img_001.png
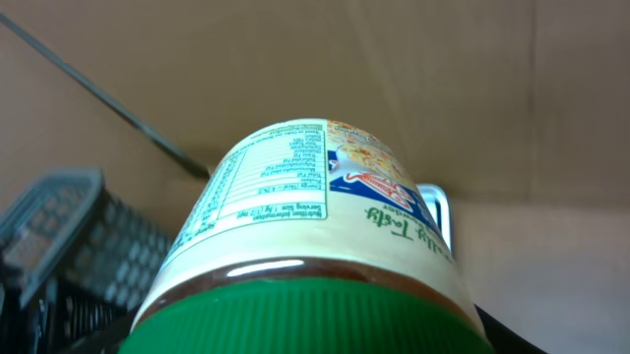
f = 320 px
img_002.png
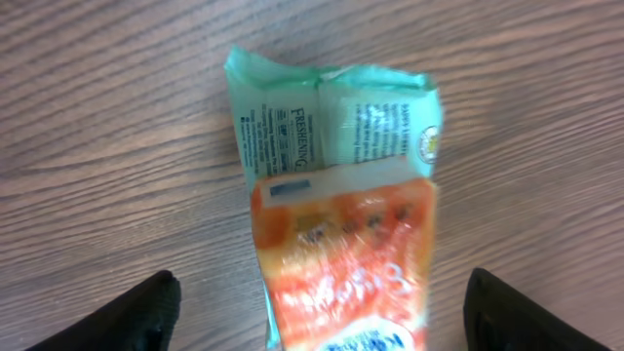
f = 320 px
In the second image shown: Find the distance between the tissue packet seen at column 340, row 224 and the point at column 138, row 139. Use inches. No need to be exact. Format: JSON {"estimate_in": 7}
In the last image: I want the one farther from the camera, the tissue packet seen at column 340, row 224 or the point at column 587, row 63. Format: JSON {"estimate": "point at column 587, row 63"}
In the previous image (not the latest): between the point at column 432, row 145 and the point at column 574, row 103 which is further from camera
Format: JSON {"estimate": "point at column 432, row 145"}
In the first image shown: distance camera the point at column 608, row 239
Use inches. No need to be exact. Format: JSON {"estimate_in": 15}
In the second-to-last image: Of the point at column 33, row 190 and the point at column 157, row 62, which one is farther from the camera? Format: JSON {"estimate": "point at column 33, row 190"}
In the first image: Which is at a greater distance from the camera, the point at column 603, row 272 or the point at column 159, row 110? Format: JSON {"estimate": "point at column 159, row 110"}
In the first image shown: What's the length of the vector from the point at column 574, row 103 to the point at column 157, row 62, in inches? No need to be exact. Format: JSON {"estimate_in": 21}
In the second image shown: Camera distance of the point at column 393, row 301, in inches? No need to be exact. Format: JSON {"estimate_in": 4}
